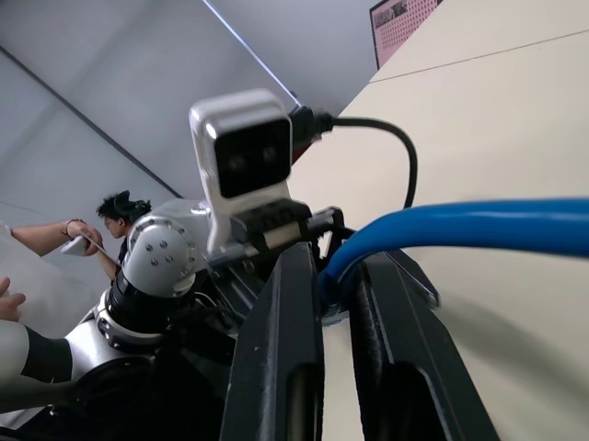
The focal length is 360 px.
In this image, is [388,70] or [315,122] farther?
[388,70]

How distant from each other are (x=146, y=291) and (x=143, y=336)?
4.9 cm

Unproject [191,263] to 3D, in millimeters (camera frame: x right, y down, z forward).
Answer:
(-73, 29, 264)

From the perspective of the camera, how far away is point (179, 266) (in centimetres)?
26.3

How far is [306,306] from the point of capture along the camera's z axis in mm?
68

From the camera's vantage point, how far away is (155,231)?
0.25m

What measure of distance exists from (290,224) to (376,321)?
0.373 ft

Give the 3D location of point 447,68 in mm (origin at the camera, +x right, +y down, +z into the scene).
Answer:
(197, -196, 454)

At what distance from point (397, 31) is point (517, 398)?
1.16m

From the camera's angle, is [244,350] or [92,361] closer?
[244,350]

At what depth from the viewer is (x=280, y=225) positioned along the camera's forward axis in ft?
0.57

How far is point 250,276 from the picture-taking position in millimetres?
177

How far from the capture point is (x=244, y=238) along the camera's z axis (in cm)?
17.6

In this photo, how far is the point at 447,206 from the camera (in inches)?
2.17

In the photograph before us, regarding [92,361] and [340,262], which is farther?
[92,361]

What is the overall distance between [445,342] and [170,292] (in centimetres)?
24.7

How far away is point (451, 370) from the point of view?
60mm

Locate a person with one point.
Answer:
[114,215]
